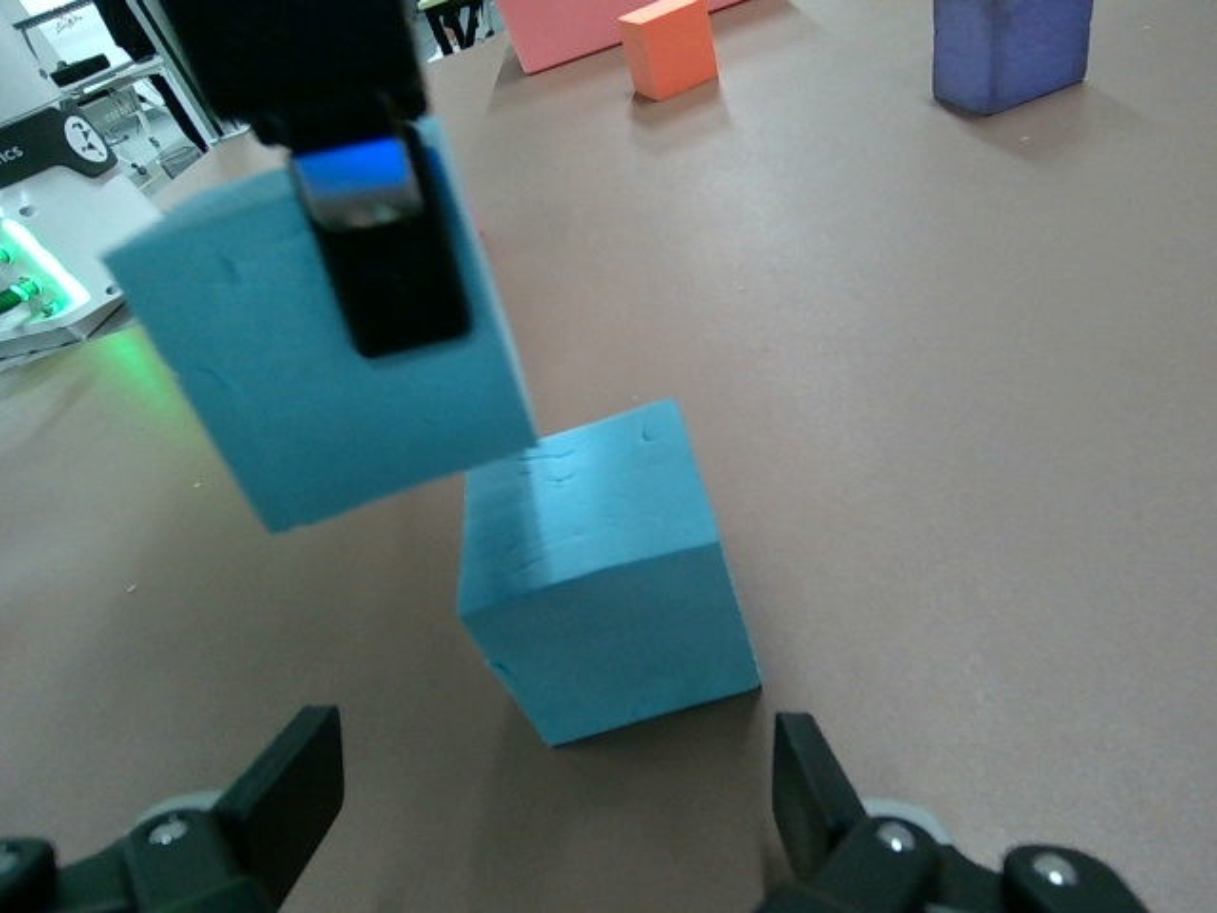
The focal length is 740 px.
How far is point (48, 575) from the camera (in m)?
0.35
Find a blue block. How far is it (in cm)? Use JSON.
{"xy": [598, 598], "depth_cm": 17.0}
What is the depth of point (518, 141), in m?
0.67
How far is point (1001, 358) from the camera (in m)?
0.27
